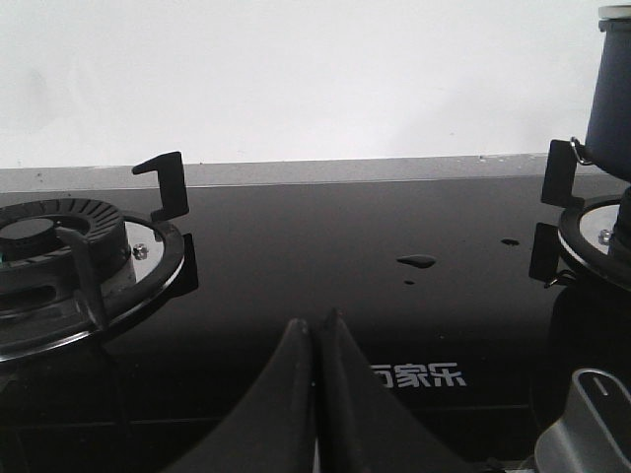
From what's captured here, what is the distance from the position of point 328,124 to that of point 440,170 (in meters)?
0.132

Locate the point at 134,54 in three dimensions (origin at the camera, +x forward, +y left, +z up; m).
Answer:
(0.500, 0.187, 0.164)

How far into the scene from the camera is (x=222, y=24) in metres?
0.494

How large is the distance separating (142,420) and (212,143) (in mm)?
378

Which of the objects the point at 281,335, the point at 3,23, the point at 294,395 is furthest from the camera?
the point at 3,23

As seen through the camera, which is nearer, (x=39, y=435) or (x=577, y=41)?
(x=39, y=435)

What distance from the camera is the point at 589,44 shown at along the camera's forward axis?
525mm

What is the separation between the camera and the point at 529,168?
50.8cm

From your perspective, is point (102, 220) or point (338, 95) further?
point (338, 95)

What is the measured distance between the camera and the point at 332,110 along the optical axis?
535mm

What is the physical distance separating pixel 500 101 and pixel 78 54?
452 mm

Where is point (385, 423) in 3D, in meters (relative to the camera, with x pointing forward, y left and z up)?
(0.066, -0.009, -0.028)

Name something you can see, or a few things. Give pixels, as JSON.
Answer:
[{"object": "hob", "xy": [297, 247]}]

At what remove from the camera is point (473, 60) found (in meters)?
0.524

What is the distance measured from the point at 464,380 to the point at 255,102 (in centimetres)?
38.8

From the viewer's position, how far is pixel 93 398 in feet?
0.707

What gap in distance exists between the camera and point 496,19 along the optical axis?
1.674 ft

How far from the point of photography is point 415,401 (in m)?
0.207
